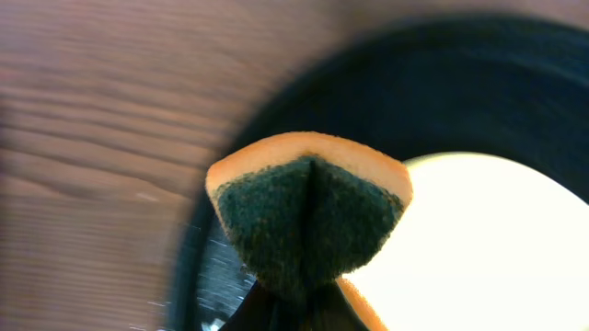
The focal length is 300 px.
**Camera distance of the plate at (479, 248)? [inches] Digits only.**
7.2

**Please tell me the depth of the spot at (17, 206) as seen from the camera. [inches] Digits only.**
7.4

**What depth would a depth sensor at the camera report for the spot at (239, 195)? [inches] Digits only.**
2.6

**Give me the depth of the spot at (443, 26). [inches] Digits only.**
7.1

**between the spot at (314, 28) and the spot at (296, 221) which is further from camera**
spot at (314, 28)

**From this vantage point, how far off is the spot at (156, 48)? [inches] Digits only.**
7.8

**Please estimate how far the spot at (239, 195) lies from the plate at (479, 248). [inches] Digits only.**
6.9

